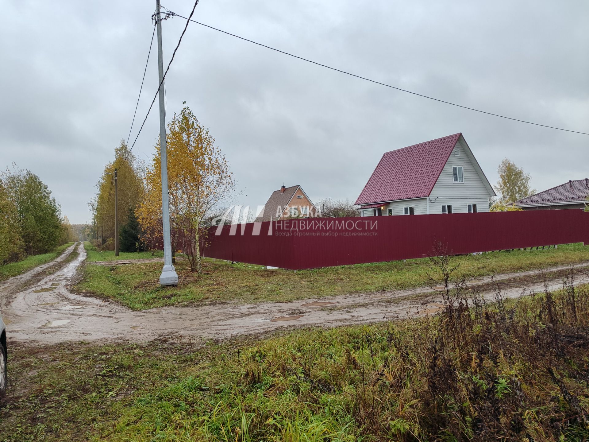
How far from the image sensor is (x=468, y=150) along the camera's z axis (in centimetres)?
2136

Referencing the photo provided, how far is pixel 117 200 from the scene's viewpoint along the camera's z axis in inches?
1309

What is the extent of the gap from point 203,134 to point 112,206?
2884cm

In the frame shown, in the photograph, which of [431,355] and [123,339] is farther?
[123,339]

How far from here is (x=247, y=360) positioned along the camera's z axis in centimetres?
396

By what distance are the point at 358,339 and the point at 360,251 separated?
400 inches

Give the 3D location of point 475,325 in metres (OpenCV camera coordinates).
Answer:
(2.20, 1.26, 4.26)

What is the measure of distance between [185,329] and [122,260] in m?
20.8

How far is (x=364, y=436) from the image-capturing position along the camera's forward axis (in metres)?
2.36

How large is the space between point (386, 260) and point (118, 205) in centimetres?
3075

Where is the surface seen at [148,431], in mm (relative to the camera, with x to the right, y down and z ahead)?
(-1147, 1656, 2764)

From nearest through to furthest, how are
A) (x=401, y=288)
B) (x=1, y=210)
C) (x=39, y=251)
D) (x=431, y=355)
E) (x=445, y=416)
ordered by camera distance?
(x=445, y=416), (x=431, y=355), (x=401, y=288), (x=1, y=210), (x=39, y=251)

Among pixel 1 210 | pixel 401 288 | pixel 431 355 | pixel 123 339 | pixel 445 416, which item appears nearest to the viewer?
pixel 445 416

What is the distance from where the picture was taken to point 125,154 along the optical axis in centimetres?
3478

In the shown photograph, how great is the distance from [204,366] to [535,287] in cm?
848

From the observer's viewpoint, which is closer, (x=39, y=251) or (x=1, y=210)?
(x=1, y=210)

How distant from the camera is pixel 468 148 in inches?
837

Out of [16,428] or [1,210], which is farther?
[1,210]

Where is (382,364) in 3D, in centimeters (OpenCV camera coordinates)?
(80, 131, 323)

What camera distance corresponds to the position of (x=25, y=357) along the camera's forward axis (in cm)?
496

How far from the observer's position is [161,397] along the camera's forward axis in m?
3.40

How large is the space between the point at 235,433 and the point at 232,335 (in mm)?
3211

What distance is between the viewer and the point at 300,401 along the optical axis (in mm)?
2922
